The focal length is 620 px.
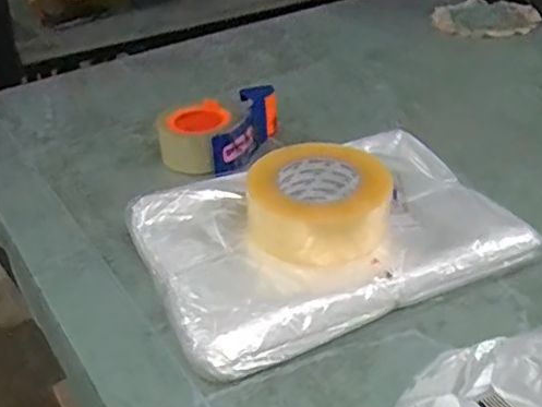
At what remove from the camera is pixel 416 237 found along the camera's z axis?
0.584m

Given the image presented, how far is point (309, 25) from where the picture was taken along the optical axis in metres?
1.201

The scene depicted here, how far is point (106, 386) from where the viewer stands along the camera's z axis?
52.3cm

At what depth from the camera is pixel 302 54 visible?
111.7 centimetres

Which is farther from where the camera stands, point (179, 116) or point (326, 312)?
point (179, 116)

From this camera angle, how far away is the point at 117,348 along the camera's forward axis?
0.556m

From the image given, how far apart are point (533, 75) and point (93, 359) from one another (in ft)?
2.678

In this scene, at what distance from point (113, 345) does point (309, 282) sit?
0.621ft

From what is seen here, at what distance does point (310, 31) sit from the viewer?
1.179m

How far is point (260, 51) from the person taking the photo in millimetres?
1105

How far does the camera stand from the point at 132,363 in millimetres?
535

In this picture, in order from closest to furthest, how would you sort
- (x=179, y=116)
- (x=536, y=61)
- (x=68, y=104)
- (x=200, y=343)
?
(x=200, y=343), (x=179, y=116), (x=68, y=104), (x=536, y=61)

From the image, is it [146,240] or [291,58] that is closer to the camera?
[146,240]

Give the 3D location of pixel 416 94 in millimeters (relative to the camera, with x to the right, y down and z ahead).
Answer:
(227, -171, 981)

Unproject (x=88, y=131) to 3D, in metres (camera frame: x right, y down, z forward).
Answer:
(-0.267, -0.106, 0.897)

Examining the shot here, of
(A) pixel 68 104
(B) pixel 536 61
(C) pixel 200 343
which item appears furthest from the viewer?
(B) pixel 536 61

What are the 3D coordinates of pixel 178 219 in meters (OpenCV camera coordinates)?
(-0.091, 0.016, 0.605)

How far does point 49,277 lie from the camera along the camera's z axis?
0.672 meters

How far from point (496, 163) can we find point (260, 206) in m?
0.354

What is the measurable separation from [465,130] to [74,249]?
54.1 cm

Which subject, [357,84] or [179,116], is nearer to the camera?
[179,116]

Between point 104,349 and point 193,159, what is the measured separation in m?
0.275

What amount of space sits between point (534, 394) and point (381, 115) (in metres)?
0.541
